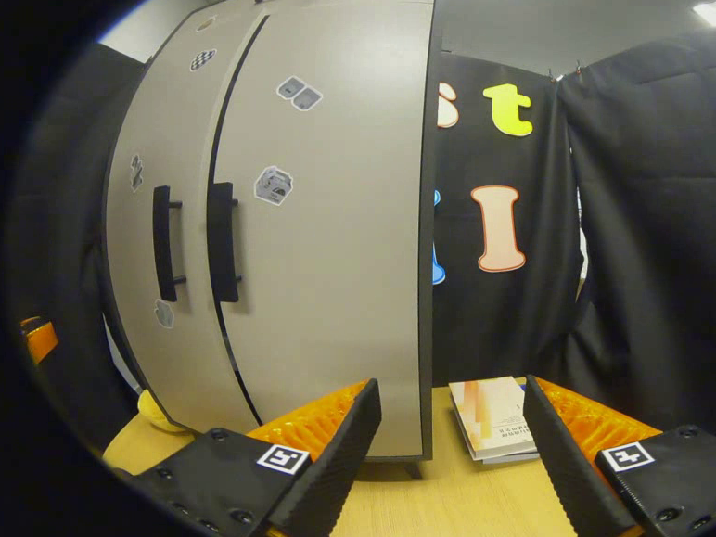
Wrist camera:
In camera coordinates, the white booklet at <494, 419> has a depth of 19.6 inches.
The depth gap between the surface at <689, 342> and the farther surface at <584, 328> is 17.2 inches.
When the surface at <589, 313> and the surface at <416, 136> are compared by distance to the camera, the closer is the surface at <416, 136>.
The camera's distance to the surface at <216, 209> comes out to 12.7 inches.
